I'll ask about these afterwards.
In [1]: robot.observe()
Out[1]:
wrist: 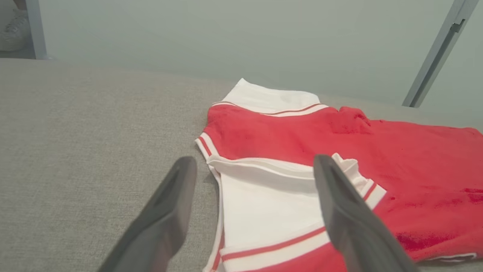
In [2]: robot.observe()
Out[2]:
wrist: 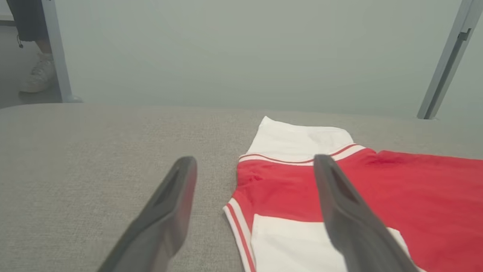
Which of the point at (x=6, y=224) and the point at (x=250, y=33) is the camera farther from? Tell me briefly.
The point at (x=250, y=33) lies farther out.

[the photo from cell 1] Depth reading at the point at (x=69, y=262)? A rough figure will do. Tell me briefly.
Somewhere near 183 millimetres.

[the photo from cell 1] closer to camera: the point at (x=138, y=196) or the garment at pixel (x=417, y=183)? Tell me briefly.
It looks like the point at (x=138, y=196) is nearer.

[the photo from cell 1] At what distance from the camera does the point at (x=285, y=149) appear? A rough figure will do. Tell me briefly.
298 millimetres, roughly.

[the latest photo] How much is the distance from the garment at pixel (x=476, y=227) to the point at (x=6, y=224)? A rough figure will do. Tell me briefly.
It's about 414 millimetres.

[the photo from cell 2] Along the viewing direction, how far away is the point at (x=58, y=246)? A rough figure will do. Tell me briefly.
Close to 227 millimetres.

